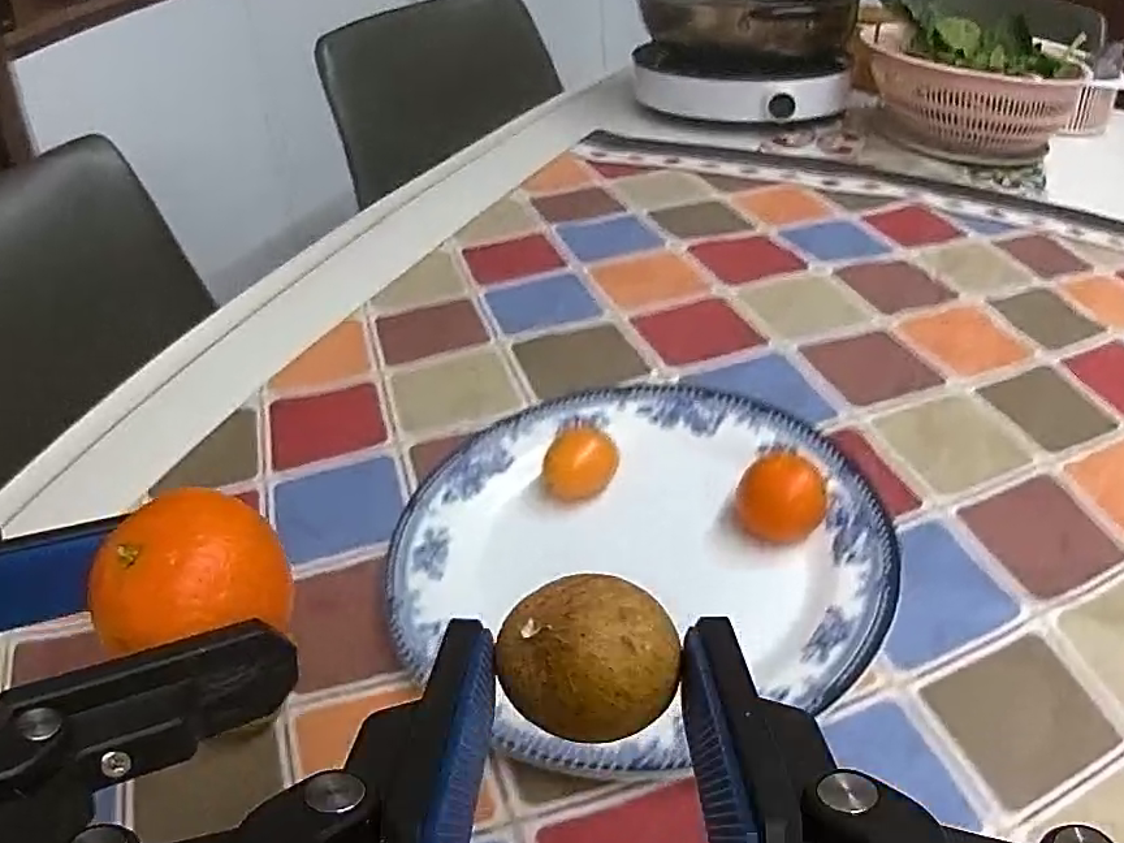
From the camera's view, which of the two is not the leftmost: the brown round fruit @ x=589, y=657 or the orange @ x=189, y=569?
the brown round fruit
Tallying items from right to left across the image, does the orange @ x=189, y=569 get tallied before the brown round fruit @ x=589, y=657?
no
